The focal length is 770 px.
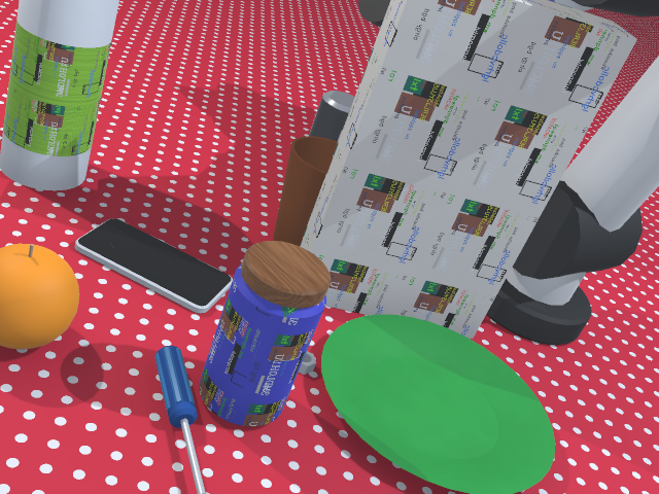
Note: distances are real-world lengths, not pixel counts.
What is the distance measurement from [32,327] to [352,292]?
12.51 inches

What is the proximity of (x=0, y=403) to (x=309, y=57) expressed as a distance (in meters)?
1.022

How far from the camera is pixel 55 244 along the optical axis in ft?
2.303

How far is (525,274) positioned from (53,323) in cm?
48.5

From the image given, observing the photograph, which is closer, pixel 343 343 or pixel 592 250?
pixel 343 343

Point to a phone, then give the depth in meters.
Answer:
(154,265), 0.713 meters

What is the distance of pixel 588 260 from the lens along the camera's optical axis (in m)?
0.798

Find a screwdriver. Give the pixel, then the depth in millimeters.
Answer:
(179, 401), 561 millimeters

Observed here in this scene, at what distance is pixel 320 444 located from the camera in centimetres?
60.3

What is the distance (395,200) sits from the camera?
0.706 m

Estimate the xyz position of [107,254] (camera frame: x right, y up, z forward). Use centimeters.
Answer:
(-20.3, -0.7, 70.1)

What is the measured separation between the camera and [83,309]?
25.24 inches

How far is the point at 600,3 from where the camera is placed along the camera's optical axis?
2.615ft

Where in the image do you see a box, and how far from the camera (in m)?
(456, 151), 0.685 m

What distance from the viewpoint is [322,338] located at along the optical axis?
0.719 metres

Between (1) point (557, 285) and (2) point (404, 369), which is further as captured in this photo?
(1) point (557, 285)

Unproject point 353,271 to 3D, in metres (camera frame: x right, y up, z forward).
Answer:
(0.023, -0.023, 0.744)

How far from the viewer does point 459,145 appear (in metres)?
0.682

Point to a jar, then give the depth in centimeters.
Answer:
[264, 332], 53.8 centimeters

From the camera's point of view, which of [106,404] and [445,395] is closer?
[106,404]

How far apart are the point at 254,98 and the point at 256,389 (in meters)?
0.688
